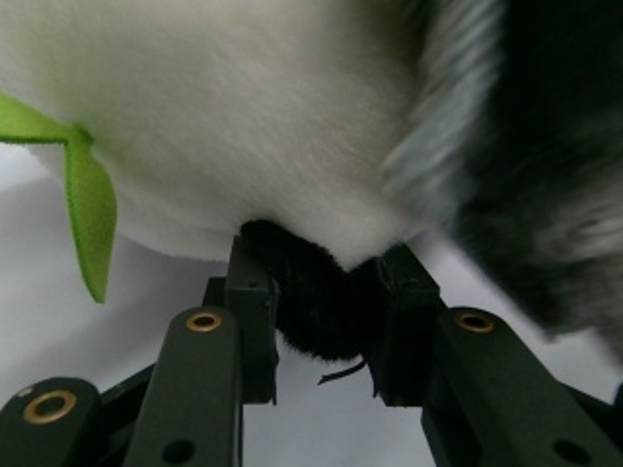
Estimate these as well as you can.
> Which has the larger depth value, the spot at pixel (53, 360) or the green felt leaf near (84, 189)?
the spot at pixel (53, 360)
> How far away does the spot at pixel (464, 98) sit from the point where this was shot, in mm?
approx. 64 mm
> Could you work out the distance between the dark tuft near (316, 300) and the green felt leaf near (84, 189), in mm?
approx. 49 mm
> What distance separates the dark tuft near (316, 300) from the camera, in mm?
approx. 83 mm
> Check whether the distance from the camera to the spot at pixel (123, 35) exceeds 130 mm.
no
> Between the spot at pixel (53, 360) and the spot at pixel (123, 35), how far is it, in mm?
approx. 109 mm
